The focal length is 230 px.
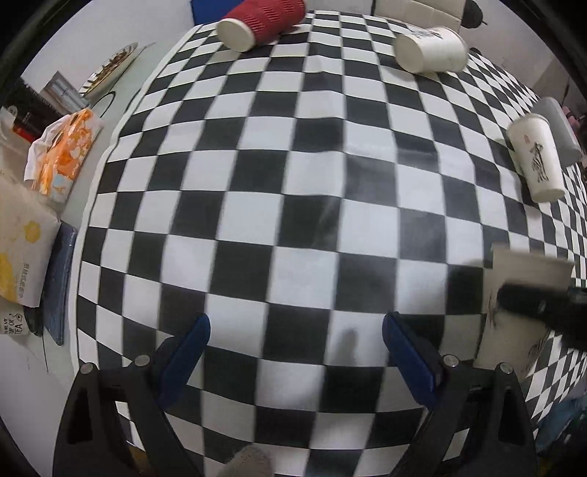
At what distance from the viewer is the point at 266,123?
0.191 metres

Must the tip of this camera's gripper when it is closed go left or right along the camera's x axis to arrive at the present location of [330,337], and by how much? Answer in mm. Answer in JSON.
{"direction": "right", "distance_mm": 27}

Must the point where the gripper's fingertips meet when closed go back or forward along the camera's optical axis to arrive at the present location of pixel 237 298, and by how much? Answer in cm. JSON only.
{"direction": "forward", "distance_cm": 3.3}

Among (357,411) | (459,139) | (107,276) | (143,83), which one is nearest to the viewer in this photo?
(357,411)

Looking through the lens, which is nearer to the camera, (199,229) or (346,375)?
(346,375)

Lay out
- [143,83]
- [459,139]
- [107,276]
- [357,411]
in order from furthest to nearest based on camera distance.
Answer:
[143,83] → [459,139] → [107,276] → [357,411]

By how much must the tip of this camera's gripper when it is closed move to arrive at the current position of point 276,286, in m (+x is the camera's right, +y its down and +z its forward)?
(-0.013, -0.006, 0.034)

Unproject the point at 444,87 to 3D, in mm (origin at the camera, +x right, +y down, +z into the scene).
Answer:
(217, -232, 207)

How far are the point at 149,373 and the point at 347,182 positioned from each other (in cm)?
18.4

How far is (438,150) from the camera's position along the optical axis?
0.609ft

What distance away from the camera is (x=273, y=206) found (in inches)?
6.92

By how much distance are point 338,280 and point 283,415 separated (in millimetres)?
119

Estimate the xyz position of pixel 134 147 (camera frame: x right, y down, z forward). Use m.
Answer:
(-0.186, -0.117, 0.195)

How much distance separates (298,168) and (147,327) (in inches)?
7.56

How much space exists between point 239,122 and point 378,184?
0.145m

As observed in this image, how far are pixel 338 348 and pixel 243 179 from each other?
15.6cm

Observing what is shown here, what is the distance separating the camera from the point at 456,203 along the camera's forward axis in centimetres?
17.5

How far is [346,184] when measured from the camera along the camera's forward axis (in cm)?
17.8

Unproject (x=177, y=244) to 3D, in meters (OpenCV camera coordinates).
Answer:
(-0.098, -0.003, 0.172)

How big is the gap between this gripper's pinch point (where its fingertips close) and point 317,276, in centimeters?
4.1

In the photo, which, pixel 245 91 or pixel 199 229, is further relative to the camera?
pixel 245 91

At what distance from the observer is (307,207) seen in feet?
0.574

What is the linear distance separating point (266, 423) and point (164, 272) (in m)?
0.153

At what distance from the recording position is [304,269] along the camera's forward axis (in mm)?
166

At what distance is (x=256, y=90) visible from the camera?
0.202m

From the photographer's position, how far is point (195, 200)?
0.587ft

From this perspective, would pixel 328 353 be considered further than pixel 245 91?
No
